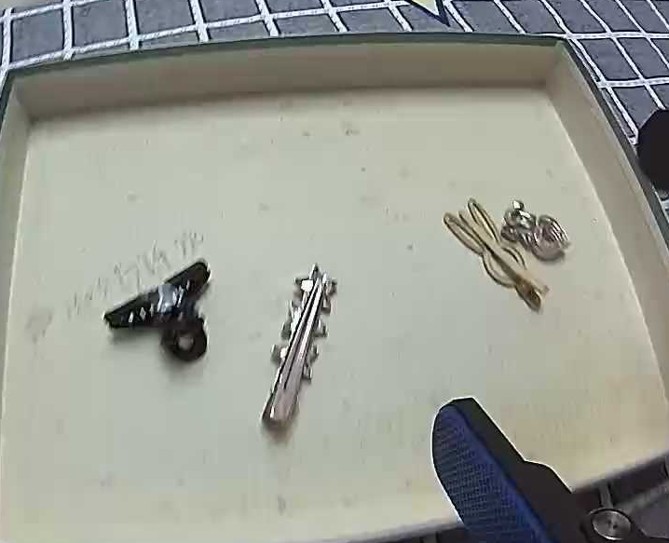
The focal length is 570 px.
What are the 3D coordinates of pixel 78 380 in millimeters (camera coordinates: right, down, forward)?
(-94, 42, 197)

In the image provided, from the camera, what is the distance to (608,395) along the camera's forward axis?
224 millimetres

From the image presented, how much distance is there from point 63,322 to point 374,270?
0.412 feet

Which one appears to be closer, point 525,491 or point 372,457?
point 525,491

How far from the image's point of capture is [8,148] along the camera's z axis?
0.727 feet

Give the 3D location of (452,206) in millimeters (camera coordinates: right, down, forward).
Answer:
(54, -28, 255)

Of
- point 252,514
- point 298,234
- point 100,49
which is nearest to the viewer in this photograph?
point 252,514

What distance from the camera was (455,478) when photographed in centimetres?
10.7

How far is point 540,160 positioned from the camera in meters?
0.277

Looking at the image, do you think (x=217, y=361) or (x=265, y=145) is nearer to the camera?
(x=217, y=361)

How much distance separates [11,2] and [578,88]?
130.1 cm

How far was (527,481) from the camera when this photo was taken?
87mm

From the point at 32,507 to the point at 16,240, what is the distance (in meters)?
0.115

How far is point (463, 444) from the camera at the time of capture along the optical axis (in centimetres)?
10.4

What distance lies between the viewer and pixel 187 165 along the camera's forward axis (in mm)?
246

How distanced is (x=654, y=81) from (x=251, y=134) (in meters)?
0.275

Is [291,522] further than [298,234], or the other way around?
[298,234]

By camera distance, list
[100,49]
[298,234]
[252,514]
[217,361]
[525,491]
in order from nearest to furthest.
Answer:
[525,491]
[252,514]
[217,361]
[298,234]
[100,49]

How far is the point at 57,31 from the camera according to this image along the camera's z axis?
288 mm

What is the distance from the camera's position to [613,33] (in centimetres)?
34.6

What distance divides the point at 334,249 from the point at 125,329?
0.294 ft

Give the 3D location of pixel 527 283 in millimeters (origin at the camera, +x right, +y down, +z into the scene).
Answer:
(84, 6, 239)

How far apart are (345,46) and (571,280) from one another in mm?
150
